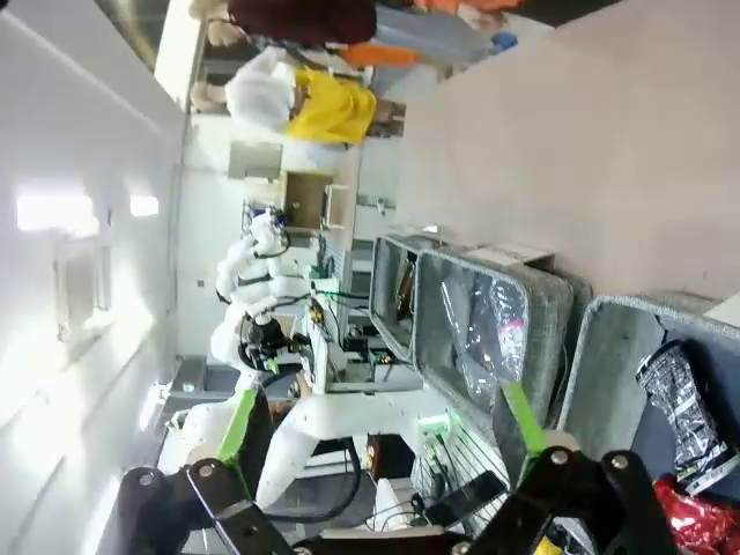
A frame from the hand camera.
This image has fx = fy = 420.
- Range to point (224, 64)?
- 4514 millimeters
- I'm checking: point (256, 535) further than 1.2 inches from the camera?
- yes
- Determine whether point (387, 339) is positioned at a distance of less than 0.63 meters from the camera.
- no
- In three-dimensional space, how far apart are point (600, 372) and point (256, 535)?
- 381 millimeters
